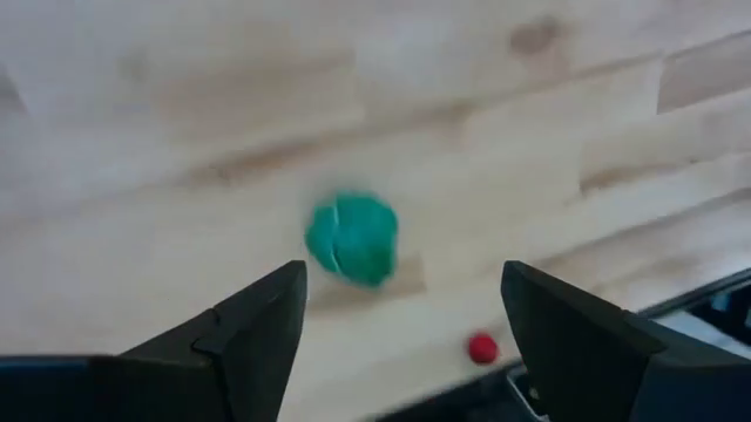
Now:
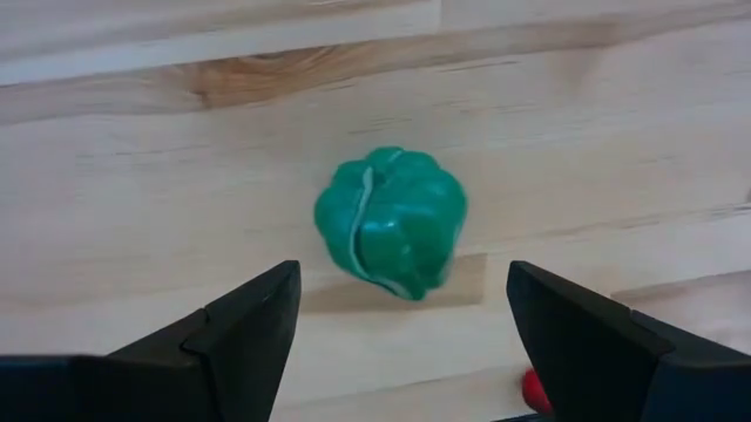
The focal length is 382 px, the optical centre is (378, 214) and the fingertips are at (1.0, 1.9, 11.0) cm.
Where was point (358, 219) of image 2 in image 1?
[334, 240]
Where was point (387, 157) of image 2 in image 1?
[344, 201]
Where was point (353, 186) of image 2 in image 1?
[327, 222]
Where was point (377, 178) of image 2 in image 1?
[341, 215]
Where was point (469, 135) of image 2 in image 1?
[392, 179]
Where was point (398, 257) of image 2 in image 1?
[360, 259]
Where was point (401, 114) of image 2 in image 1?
[348, 173]
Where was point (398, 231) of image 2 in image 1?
[361, 245]
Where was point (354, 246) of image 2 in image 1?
[335, 257]
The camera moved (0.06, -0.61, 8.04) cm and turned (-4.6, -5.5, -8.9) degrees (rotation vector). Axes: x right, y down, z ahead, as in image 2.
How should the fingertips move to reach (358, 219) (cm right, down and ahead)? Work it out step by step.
Match in image 1: (334, 240)
Lens distortion: small
Corrected for the turn = (334, 240) rotated by (4.6, 5.5, 8.9) degrees = (370, 205)
Disparity in y = 205 - 219 = -14 px
Pixels from centre = 205 - 214 = -9 px
Depth = (focal length * move down - pixels from centre * move ahead) / disparity = (382 * (-0.61) - (-9) * 8.04) / (-14) = (-233.02 - (-72.36)) / (-14) = -160.66 / (-14) = 11.5 cm
Right of the camera = (x - centre x) * depth / focal length = (358 - 378) * 11.5 / 382 = -0.6 cm
Down from the camera = (y - centre y) * depth / focal length = (219 - 214) * 11.5 / 382 = 0.2 cm
Offset = (right, down, depth) - fingertips = (-0.6, 0.2, 11.5) - (1.0, 1.9, 11.0) = (-1.6, -1.7, 0.5) cm
Would the fingertips close on that exact spot? maybe
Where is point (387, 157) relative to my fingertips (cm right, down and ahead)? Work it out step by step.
Match in image 1: (344, 201)
Lens distortion: small, but the shift is too small to rely on once the turn is undone
Estimated depth ≈ 13.3 cm
Right of the camera = (x - centre x) * depth / focal length = (387 - 378) * 13.3 / 382 = 0.3 cm
Down from the camera = (y - centre y) * depth / focal length = (157 - 214) * 13.3 / 382 = -2.0 cm
Offset = (right, down, depth) - fingertips = (0.3, -2.0, 13.3) - (1.0, 1.9, 11.0) = (-0.7, -3.9, 2.3) cm
Would the fingertips close on that exact spot? no
